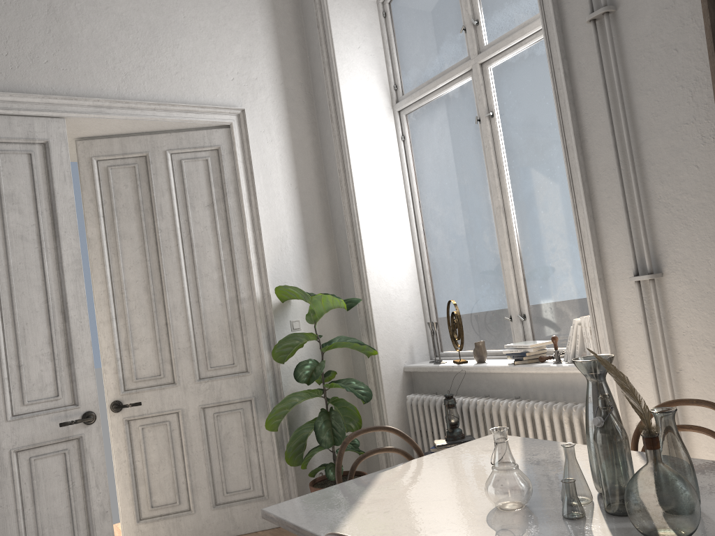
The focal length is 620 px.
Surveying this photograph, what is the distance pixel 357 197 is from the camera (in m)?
4.45

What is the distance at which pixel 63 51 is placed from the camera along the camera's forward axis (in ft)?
12.6

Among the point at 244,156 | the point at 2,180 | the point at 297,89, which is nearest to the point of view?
the point at 2,180

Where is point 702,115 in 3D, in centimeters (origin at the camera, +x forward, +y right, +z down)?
(240, 134, -61)

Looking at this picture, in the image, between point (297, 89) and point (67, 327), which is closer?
point (67, 327)

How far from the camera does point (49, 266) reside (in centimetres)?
368

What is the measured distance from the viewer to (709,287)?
2437 millimetres

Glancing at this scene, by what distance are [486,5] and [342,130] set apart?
1.26m

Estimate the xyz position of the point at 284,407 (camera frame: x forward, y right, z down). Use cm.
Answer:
(407, -48, 88)

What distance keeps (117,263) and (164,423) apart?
1.13m

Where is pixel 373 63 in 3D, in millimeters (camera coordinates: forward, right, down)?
(4689, 119, -1592)

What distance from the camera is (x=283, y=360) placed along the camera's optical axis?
167 inches

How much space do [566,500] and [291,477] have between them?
9.69ft

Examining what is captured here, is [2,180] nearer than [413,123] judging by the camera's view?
Yes

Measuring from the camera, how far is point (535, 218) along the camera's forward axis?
376 centimetres

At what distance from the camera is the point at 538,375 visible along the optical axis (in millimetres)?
3538

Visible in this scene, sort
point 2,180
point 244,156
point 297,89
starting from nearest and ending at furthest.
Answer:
point 2,180
point 244,156
point 297,89

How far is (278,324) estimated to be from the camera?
4391 millimetres

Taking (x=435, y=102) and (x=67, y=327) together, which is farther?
(x=435, y=102)

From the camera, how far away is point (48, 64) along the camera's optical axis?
3.78 meters

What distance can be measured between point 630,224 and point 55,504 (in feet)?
11.1

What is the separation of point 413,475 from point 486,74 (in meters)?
2.72

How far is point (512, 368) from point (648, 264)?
1.21 metres
